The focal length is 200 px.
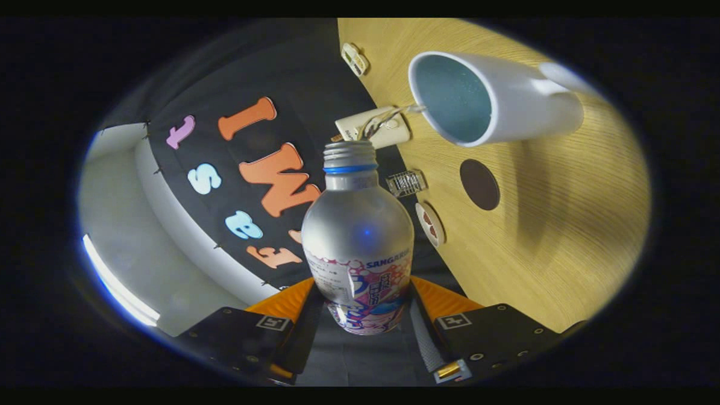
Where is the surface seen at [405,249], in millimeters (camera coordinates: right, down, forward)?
(24, 28, 98)

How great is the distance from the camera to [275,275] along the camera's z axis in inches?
52.41

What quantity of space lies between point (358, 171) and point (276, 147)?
31.50 inches

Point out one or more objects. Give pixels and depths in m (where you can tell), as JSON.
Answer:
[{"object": "grey wall", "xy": [124, 226]}, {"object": "bottle", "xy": [358, 244], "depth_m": 0.086}, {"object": "bright light strip", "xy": [118, 287]}, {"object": "coaster", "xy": [479, 185]}, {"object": "cup", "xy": [498, 96]}, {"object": "table", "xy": [570, 238]}]

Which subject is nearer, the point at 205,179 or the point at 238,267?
the point at 205,179

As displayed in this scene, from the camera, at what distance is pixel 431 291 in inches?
4.13

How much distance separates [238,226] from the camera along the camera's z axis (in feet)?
3.234

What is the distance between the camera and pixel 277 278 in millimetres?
1361

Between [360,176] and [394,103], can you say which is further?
[394,103]

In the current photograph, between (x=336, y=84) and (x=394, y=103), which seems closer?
(x=394, y=103)

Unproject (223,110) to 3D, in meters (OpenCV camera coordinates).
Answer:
(-0.580, -0.463, 0.605)

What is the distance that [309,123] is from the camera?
28.53 inches

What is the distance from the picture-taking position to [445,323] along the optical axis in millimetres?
65

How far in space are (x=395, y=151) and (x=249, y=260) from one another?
124.2 centimetres

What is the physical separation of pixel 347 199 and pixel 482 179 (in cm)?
23.2

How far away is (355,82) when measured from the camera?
25.04 inches

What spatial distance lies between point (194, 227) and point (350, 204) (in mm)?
1520

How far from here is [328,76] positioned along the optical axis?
23.98 inches
